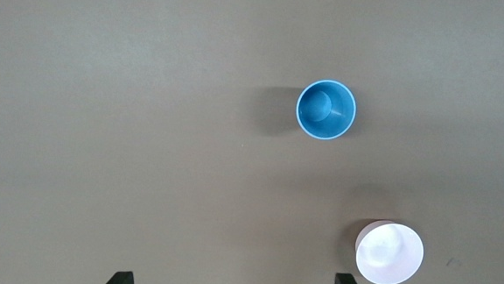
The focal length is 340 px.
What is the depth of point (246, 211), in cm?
62.3
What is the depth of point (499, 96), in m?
0.576
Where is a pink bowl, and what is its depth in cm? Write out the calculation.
Position in the image: (389, 253)
Endpoints: (355, 254), (423, 254)
Size in the image = 423 - 355 = 68 px
Actual size: about 12.2 cm
Distance = focal length * actual size / size in the image = 340 * 12.2 / 68 = 61.0 cm
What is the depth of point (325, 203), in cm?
61.9
